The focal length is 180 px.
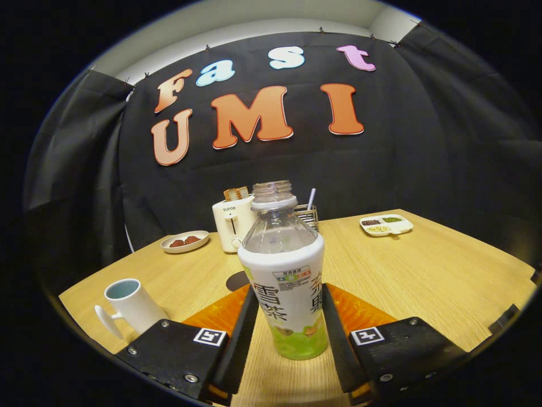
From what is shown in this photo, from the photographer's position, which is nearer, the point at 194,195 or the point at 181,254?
the point at 181,254

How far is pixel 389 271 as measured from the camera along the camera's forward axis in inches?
9.92

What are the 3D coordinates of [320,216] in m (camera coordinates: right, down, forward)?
(0.189, 0.055, 0.692)

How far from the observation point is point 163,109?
74.7 cm

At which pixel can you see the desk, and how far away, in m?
(432, 271), 0.203 m

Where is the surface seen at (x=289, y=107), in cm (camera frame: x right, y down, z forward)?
(6.2, -44.0, 64.7)

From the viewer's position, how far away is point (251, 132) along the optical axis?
0.68 m

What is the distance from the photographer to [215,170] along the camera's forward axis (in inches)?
28.36

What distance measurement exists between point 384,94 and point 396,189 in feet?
1.70

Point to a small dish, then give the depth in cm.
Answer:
[185, 241], 56.4 cm

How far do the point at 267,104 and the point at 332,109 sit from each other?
0.859ft

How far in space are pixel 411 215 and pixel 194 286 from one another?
2.375 feet

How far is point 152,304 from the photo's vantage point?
17.7cm

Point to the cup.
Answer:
[130,306]

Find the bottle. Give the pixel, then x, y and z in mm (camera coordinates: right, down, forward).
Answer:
(285, 282), at (8, 53, 99)

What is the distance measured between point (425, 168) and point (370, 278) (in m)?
0.70

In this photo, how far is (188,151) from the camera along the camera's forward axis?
73.0 centimetres

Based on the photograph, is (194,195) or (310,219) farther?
(194,195)

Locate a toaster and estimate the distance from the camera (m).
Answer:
(232, 224), 0.453 m

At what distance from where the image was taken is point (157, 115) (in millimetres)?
756

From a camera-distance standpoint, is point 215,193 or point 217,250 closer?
point 217,250

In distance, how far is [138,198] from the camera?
812 mm

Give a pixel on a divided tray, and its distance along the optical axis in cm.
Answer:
(385,224), 45.1 cm
